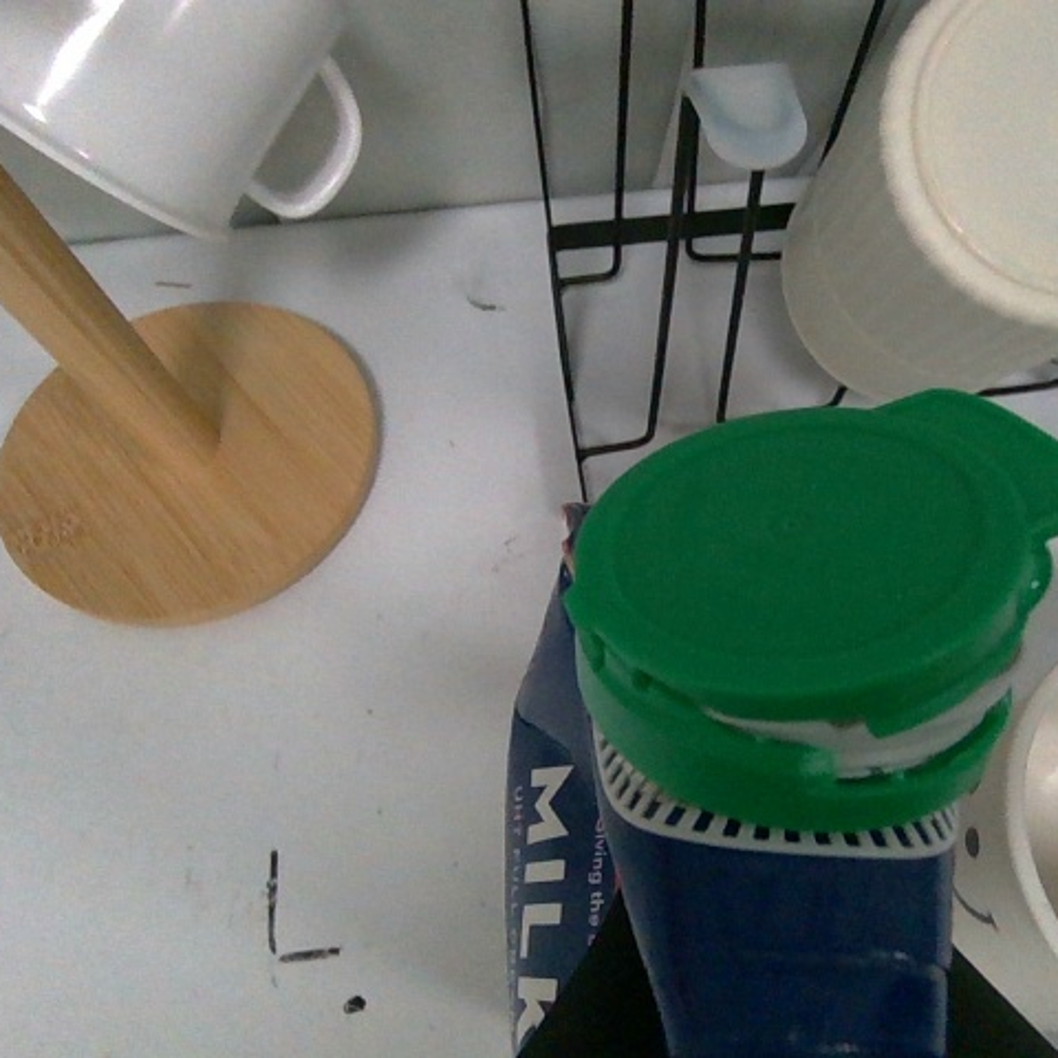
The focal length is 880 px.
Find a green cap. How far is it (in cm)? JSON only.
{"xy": [823, 563], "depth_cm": 6.1}
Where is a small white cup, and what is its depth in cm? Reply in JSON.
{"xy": [1043, 166], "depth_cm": 16.2}
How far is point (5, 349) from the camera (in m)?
0.330
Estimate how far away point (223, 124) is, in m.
0.203
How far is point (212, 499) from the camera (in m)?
0.290
